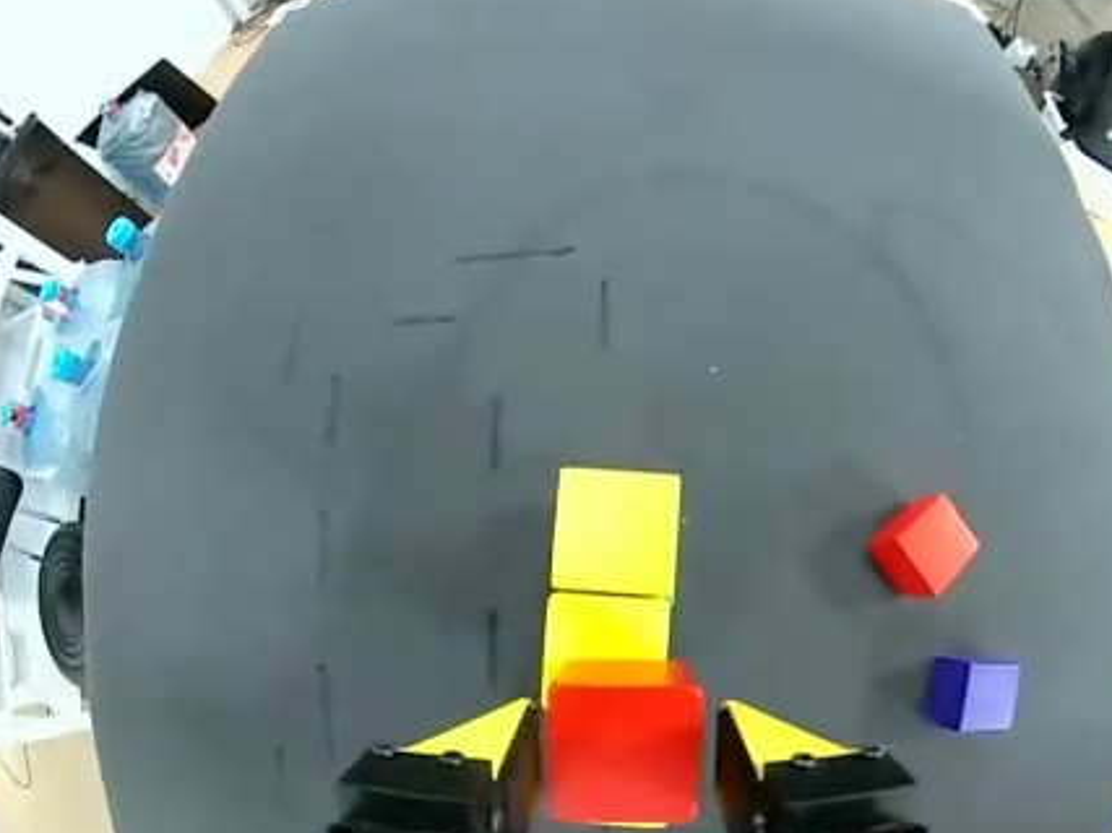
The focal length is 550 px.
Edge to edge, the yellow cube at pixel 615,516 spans 2.9cm.
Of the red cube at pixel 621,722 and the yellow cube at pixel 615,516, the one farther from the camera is the yellow cube.
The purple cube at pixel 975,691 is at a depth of 18.1cm.
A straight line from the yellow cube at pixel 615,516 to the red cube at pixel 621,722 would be 5.3cm long.
